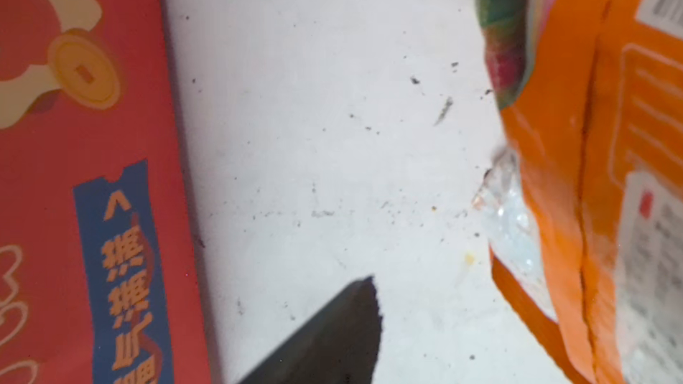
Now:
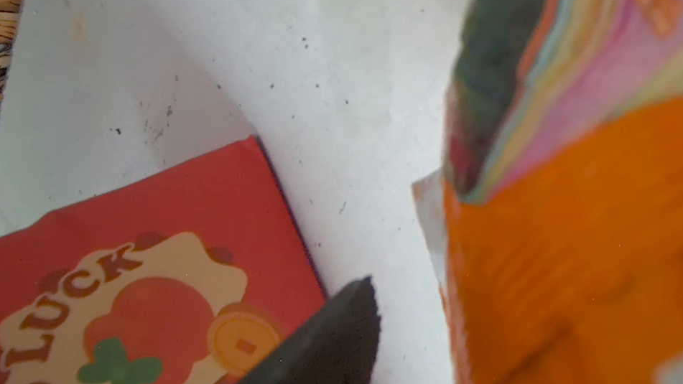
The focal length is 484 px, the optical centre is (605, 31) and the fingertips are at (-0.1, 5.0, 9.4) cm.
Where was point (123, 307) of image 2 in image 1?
out of view
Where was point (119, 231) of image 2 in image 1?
out of view
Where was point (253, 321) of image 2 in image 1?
[97, 55]
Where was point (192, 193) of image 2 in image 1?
out of view
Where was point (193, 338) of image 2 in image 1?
[35, 42]
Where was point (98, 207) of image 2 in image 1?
out of view
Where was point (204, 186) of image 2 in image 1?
out of view
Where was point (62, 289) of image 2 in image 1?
out of view
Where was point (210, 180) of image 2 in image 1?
out of view
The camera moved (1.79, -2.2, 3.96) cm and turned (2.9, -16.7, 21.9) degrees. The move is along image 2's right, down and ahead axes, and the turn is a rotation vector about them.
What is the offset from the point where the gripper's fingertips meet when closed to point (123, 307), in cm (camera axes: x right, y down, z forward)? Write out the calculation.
In image 1: out of view, so can't triangulate
Estimated depth ≈ 14.6 cm
Right of the camera ≈ -14.6 cm
Down from the camera ≈ 7.8 cm
Offset = (right, down, depth) - fingertips = (-14.6, 7.8, 14.6) - (-0.1, 5.0, 9.4) = (-14.5, 2.8, 5.2) cm
If I closed now, would that point be between the fingertips? no
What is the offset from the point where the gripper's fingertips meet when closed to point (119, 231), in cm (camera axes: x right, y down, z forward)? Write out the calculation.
In image 1: out of view, so can't triangulate
Estimated depth ≈ 15.5 cm
Right of the camera ≈ -15.6 cm
Down from the camera ≈ 5.9 cm
Offset = (right, down, depth) - fingertips = (-15.6, 5.9, 15.5) - (-0.1, 5.0, 9.4) = (-15.5, 0.9, 6.1) cm
If I closed now, would that point be between the fingertips? no
